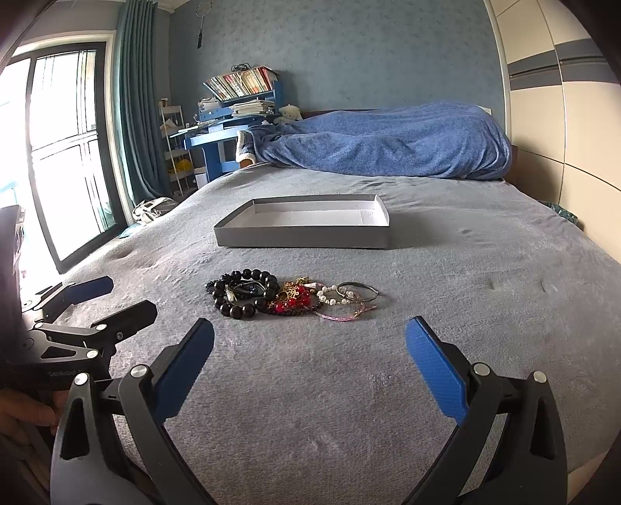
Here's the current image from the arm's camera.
Input: How much deeper does the spot at pixel [138, 193] sit in the image than the spot at pixel [337, 325]? In centimeters, please.
Output: 142.3
Input: I want to know how far the spot at pixel [375, 271] is from the camera. In centimeters, please.
Output: 30.5
Input: Where along the depth axis is the spot at pixel [246, 211], counting from the camera? In centimeters, please.
Output: 52.2
Input: What's the depth of the spot at pixel [243, 250] in this frame? In centimeters, please.
Output: 39.0
Input: Camera distance of the spot at pixel [348, 406]? In centimeters, please.
Output: 14.5
